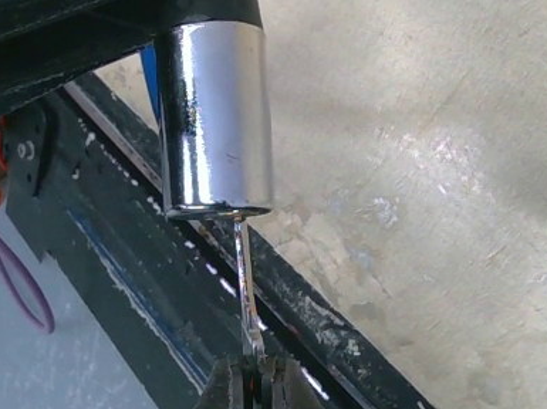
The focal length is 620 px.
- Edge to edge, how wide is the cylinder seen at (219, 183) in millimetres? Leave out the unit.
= 23
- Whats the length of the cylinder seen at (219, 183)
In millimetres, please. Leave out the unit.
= 41
